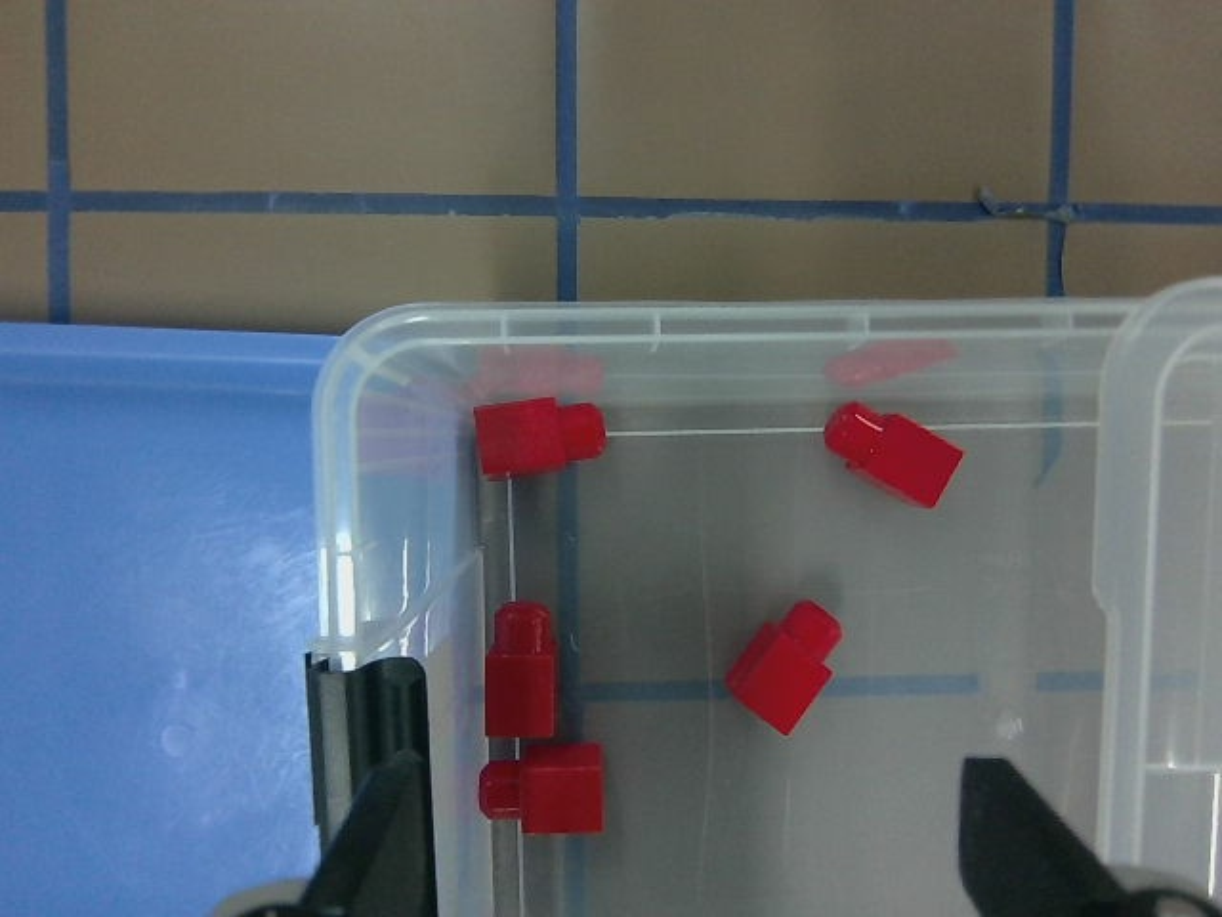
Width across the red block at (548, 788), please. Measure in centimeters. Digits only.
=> 4
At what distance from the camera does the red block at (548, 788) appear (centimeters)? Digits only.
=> 39
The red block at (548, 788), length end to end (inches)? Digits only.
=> 2
